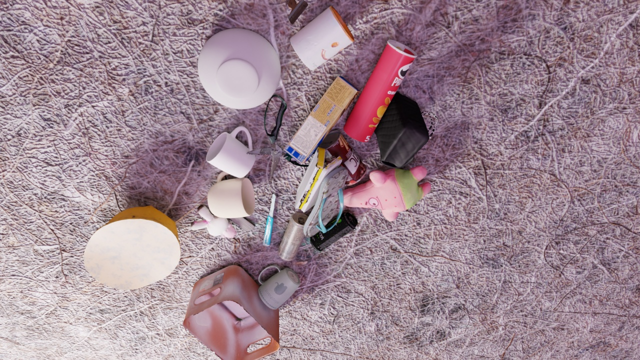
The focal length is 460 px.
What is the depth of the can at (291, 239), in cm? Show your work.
Edges: (303, 212), (284, 260)
True span: about 13.9 cm
Span in the image = sqrt((303 - 284)^2 + (260 - 212)^2) = 52 px
Distance = focal length * true span / span in the image = 460 * 13.9 / 52 = 123.0 cm
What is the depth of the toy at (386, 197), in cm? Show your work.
Edges: (343, 197), (430, 189)
True span: about 22.0 cm
Span in the image = sqrt((430 - 343)^2 + (197 - 189)^2) = 87 px
Distance = focal length * true span / span in the image = 460 * 22.0 / 87 = 116.3 cm
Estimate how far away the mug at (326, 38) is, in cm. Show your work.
Edges: (297, 55), (344, 22)
True span: about 11.7 cm
Span in the image = sqrt((344 - 297)^2 + (55 - 22)^2) = 57 px
Distance = focal length * true span / span in the image = 460 * 11.7 / 57 = 94.4 cm
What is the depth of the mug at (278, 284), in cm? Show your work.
Edges: (274, 264), (274, 309)
True span: about 12.9 cm
Span in the image = 309 - 264 = 45 px
Distance = focal length * true span / span in the image = 460 * 12.9 / 45 = 131.9 cm
